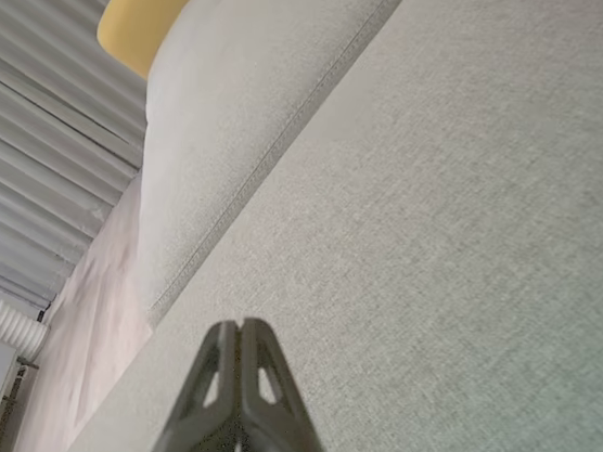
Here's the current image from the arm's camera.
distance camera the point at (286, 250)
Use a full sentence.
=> Relative to the camera, the point at (286, 250) sits at a depth of 304 mm.
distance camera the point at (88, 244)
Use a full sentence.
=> Relative to the camera, the point at (88, 244) sits at a depth of 3802 mm.
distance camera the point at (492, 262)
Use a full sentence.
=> Relative to the camera, the point at (492, 262) sits at a depth of 188 mm.
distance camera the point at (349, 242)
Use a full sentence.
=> Relative to the camera, the point at (349, 242) sits at a depth of 257 mm.
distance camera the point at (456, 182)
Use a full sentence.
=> Relative to the camera, the point at (456, 182) sits at a depth of 225 mm.
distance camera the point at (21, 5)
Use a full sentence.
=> Relative to the camera, the point at (21, 5) sits at a depth of 3184 mm.
